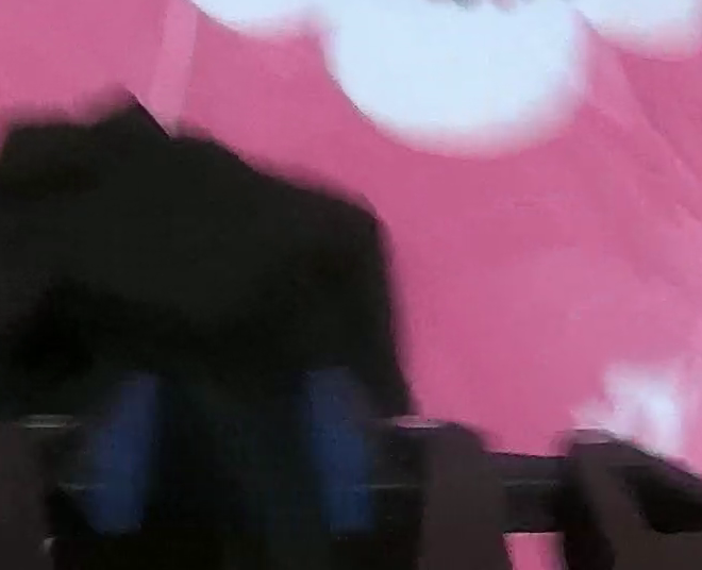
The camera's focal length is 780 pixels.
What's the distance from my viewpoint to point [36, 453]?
8.8 centimetres
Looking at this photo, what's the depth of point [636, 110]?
28.6 centimetres
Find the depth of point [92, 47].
30.5 centimetres
